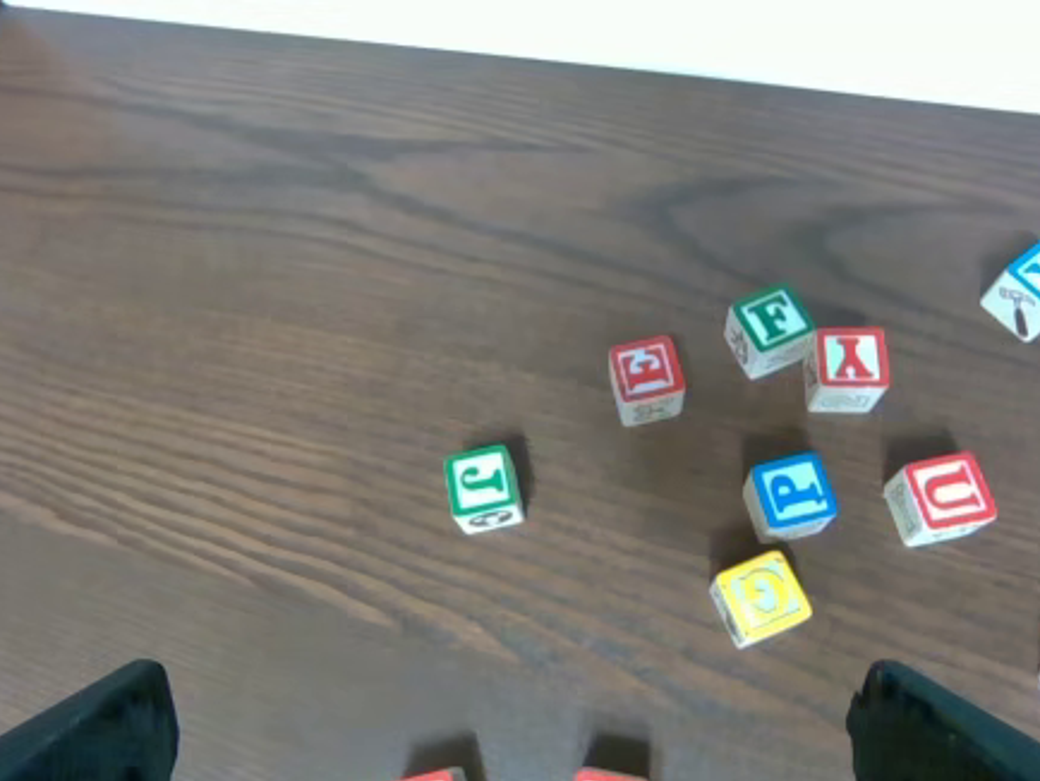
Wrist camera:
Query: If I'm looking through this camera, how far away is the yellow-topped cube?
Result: About 12.7 in.
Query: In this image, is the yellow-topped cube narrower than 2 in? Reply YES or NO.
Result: YES.
